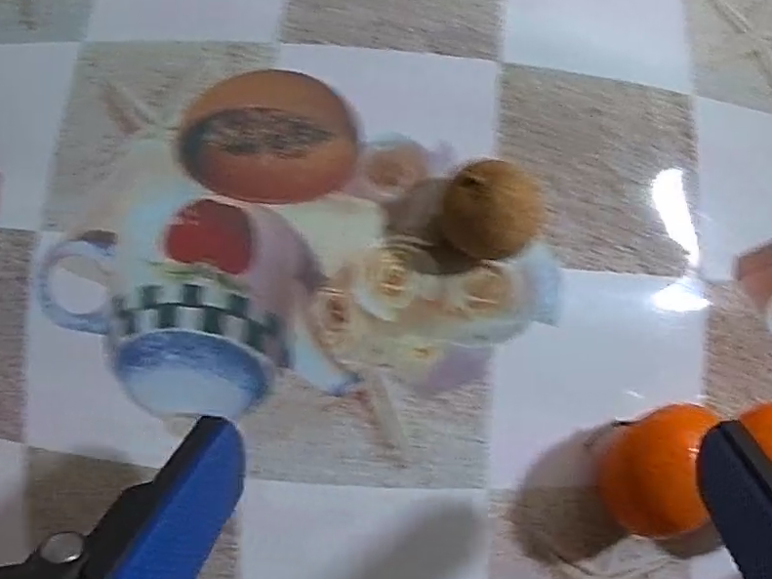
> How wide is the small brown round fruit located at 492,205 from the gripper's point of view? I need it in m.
0.026m.
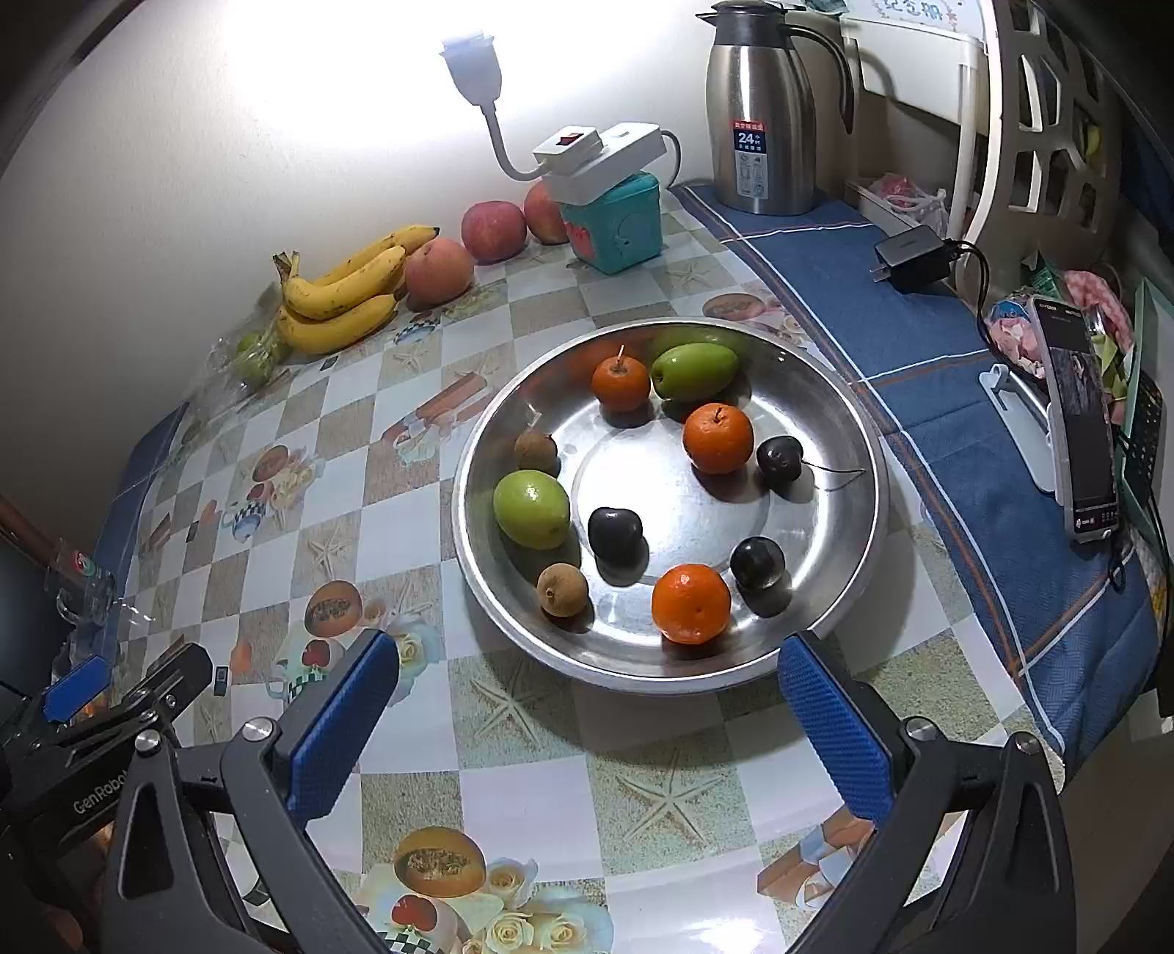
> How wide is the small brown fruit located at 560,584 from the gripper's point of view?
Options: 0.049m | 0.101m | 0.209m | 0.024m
0.024m
